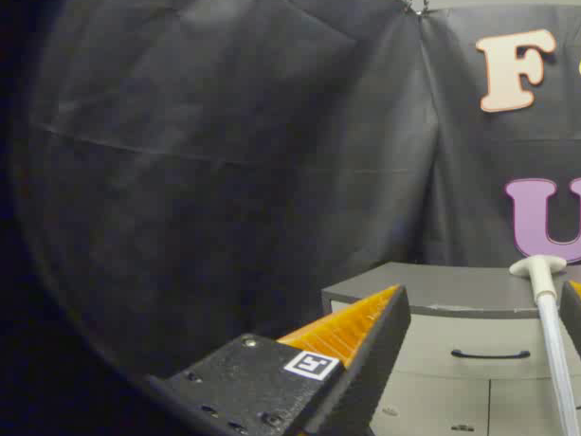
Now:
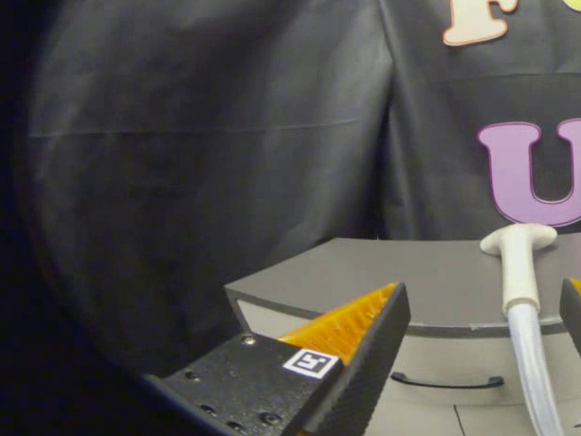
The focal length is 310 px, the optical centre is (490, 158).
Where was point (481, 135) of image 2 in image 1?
[508, 188]
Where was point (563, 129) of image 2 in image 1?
[574, 185]
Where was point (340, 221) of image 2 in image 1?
[392, 250]
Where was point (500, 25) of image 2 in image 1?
[528, 96]
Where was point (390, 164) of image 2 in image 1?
[432, 206]
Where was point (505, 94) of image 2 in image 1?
[529, 154]
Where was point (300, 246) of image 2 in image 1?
[361, 268]
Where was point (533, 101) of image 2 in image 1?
[551, 162]
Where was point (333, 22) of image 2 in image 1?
[391, 83]
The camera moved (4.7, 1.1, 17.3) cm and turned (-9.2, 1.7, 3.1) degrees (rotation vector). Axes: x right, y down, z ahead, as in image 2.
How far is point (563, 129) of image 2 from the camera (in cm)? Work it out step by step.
Same point in image 1: (574, 185)
Lens distortion: small
With the camera's turn undone = (574, 185) rotated by (9.2, -1.7, -3.1) degrees = (564, 131)
Shift in y = 131 - 129 = 2 px, too small to triangulate
Estimated depth ≈ 67.4 cm
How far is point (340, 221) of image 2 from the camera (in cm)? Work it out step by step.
Same point in image 1: (392, 250)
Lens distortion: too large to triangulate
Estimated depth ≈ 53.7 cm
